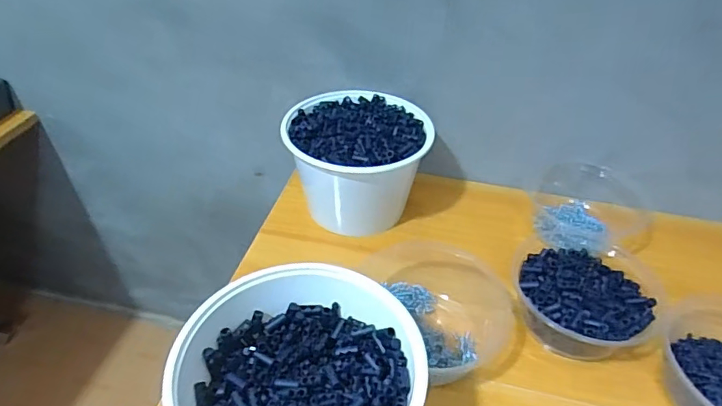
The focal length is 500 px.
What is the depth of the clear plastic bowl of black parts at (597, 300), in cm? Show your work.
Edge pixels: (516, 290), (662, 291)
Real span ≈ 14.2 cm
Span in the image = √((662 - 516)² + (291 - 290)²) = 146 px
Distance from the camera = focal length × real span / span in the image = 500 × 14.2 / 146 = 48.6 cm
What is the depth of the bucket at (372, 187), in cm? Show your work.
Edge pixels: (280, 137), (435, 137)
Real span ≈ 19.1 cm
Span in the image = 435 - 280 = 155 px
Distance from the camera = focal length × real span / span in the image = 500 × 19.1 / 155 = 61.6 cm
